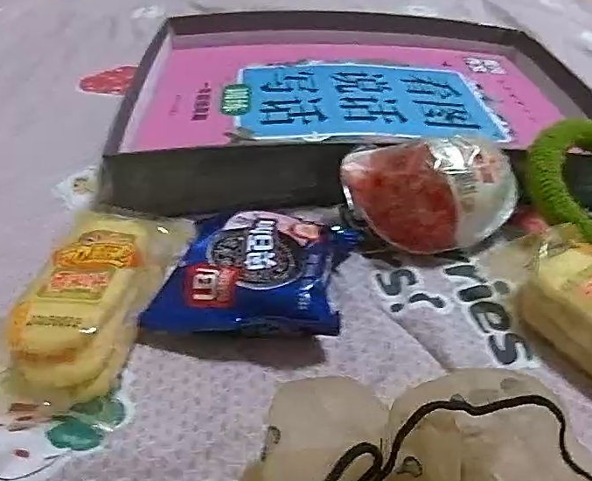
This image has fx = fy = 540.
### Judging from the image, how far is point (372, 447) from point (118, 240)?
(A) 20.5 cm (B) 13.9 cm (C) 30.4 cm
(B) 13.9 cm

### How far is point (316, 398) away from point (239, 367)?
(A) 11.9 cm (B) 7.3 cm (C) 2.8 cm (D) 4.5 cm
(B) 7.3 cm

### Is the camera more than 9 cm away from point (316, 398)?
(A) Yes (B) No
(A) Yes

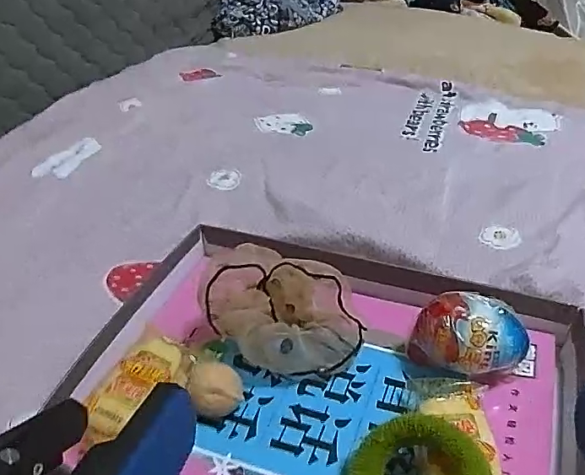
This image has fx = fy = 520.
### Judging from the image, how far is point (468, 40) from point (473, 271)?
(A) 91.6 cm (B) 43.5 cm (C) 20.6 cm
(A) 91.6 cm

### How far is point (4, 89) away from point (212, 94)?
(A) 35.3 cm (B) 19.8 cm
(A) 35.3 cm

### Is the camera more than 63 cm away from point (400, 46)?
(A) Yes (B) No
(A) Yes

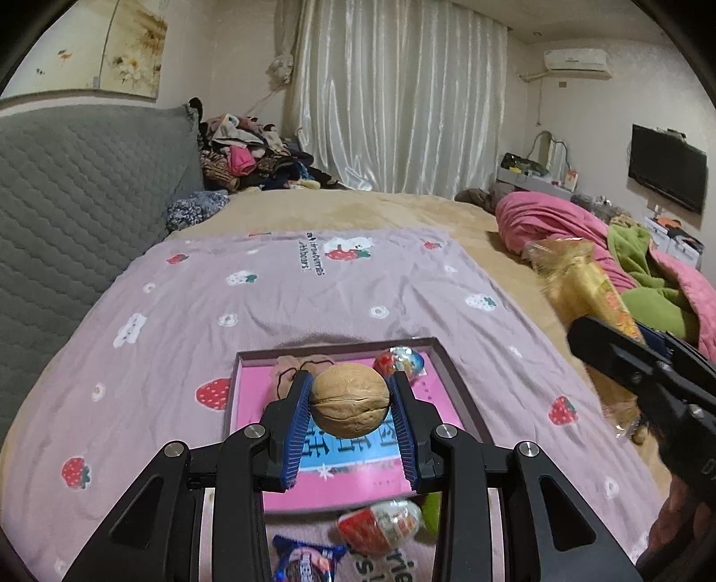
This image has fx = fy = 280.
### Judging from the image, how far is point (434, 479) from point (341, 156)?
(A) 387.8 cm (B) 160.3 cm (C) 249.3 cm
(C) 249.3 cm

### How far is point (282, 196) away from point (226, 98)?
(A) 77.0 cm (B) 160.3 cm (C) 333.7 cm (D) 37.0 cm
(B) 160.3 cm

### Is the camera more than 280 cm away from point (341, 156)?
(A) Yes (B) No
(B) No

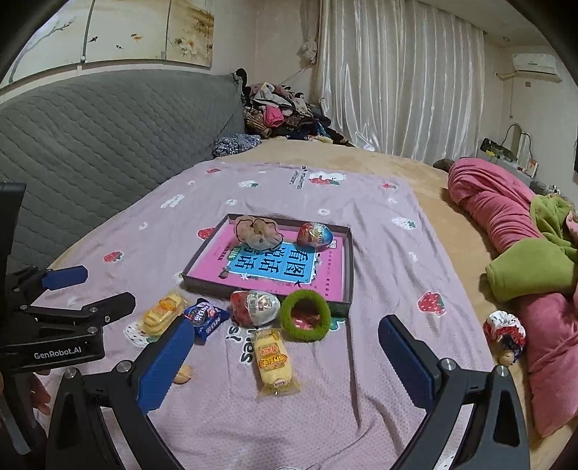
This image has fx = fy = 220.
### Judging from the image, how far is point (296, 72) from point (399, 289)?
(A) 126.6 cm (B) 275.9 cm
(B) 275.9 cm

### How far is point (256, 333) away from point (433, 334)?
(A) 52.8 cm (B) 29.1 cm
(B) 29.1 cm

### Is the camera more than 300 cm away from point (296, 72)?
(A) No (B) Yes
(A) No

